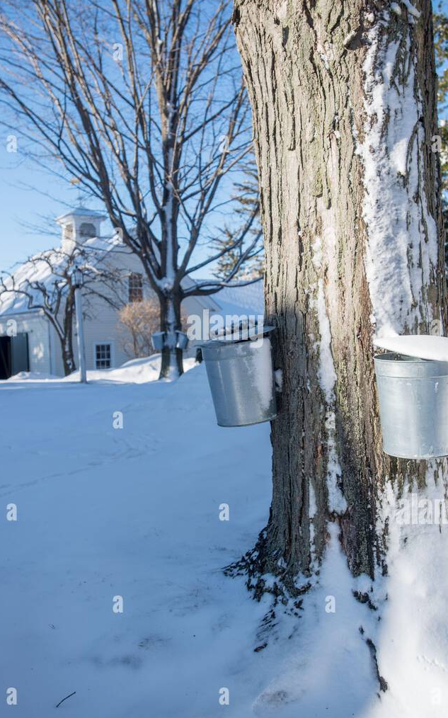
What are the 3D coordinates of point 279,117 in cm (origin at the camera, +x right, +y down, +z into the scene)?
(23, -101, 239)

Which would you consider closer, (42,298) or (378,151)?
(378,151)

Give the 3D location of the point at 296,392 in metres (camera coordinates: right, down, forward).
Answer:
(0.31, 0.14, 2.40)

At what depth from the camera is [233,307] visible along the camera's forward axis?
26903 millimetres

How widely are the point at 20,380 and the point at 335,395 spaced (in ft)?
43.1

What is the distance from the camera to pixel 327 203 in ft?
7.37

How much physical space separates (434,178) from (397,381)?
2.99 feet

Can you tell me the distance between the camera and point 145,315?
21.4m

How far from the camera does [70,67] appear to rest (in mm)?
9778

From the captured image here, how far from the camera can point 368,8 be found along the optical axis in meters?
2.14

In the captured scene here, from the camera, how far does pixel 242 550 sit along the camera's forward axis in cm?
314

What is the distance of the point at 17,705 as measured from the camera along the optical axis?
6.55 ft

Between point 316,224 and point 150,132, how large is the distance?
376 inches

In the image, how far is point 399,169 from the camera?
2153mm

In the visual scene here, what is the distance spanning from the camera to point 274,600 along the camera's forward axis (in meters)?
2.35

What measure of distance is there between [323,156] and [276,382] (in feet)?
3.10

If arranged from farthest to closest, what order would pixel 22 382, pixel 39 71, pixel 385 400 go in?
1. pixel 22 382
2. pixel 39 71
3. pixel 385 400

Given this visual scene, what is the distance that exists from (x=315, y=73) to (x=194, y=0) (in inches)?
394

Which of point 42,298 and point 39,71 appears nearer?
point 39,71

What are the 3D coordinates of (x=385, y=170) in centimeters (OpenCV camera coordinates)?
(61, -71, 215)

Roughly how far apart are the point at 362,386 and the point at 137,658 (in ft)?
4.46

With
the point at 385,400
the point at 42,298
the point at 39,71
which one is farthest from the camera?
the point at 42,298

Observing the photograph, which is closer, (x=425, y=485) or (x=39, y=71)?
(x=425, y=485)
